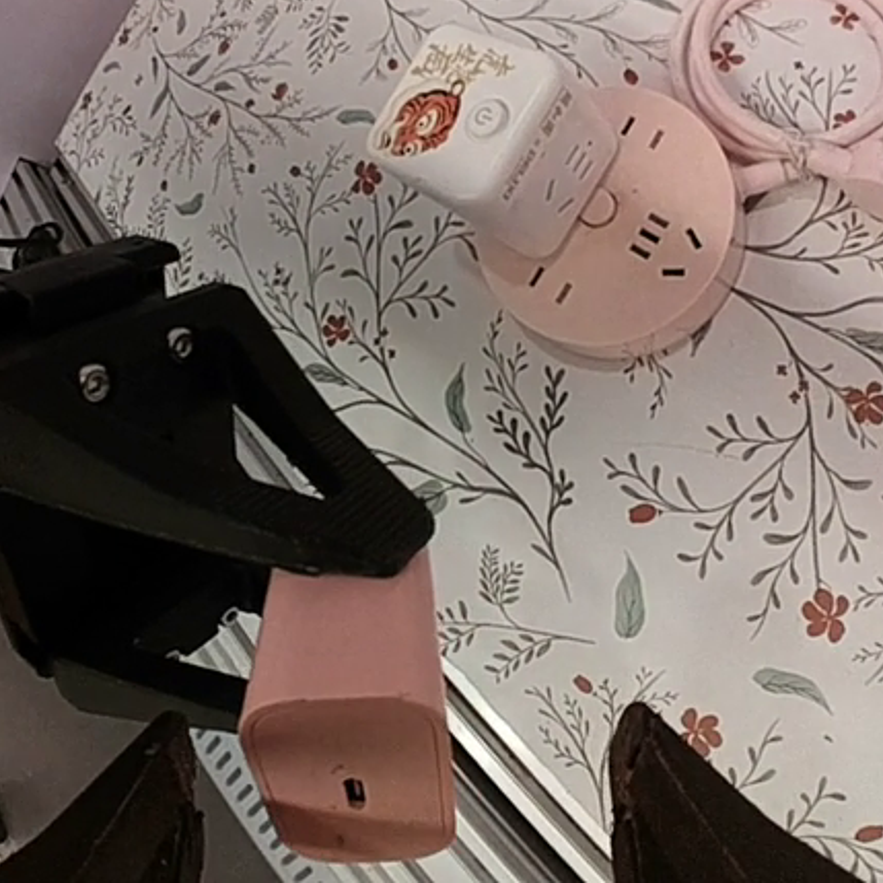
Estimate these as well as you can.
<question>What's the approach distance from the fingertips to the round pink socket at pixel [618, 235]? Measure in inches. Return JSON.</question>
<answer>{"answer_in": 6.7}</answer>
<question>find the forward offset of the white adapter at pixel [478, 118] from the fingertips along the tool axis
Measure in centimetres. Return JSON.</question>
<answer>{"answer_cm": 14.9}</answer>
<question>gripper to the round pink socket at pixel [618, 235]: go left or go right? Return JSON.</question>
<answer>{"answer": "right"}</answer>
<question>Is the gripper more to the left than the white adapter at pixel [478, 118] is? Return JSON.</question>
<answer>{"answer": true}</answer>
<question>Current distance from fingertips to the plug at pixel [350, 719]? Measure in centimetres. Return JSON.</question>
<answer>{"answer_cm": 1.8}</answer>
